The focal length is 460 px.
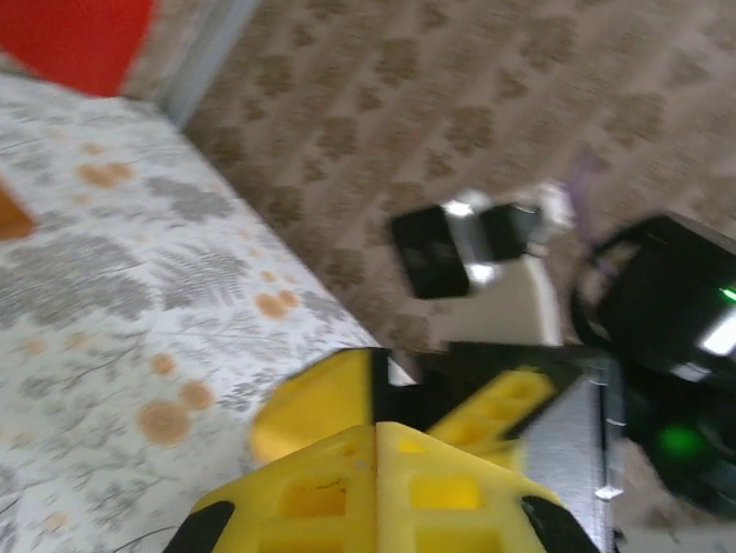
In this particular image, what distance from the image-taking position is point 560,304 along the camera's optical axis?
1.978 feet

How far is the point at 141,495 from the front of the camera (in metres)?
0.298

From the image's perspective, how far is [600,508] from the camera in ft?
0.430

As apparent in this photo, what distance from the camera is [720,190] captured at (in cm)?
52.5

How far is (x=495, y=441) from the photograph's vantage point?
0.377ft

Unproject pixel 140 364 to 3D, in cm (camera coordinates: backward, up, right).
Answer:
(-37.0, -7.1, -18.5)

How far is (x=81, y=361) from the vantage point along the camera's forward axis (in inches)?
13.28

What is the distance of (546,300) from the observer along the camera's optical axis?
0.586 feet

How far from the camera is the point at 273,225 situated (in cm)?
74.7

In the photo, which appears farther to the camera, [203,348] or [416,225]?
[203,348]

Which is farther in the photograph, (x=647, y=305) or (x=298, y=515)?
(x=647, y=305)

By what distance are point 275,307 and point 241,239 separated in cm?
12.0

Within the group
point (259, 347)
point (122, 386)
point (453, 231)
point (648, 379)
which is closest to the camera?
point (453, 231)

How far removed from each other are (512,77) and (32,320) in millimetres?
573

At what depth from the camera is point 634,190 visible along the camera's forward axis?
1.822 feet

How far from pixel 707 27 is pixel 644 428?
510 millimetres

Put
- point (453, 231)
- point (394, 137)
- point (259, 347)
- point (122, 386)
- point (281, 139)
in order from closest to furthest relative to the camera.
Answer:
point (453, 231) < point (122, 386) < point (259, 347) < point (394, 137) < point (281, 139)

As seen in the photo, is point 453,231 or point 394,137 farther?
point 394,137

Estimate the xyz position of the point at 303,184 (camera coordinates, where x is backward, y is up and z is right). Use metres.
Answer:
(-0.713, 0.143, -0.100)

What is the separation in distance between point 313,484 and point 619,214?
1.966 feet

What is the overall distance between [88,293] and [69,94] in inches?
13.68

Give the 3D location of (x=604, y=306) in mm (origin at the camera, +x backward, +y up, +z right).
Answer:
(-215, -14, 112)
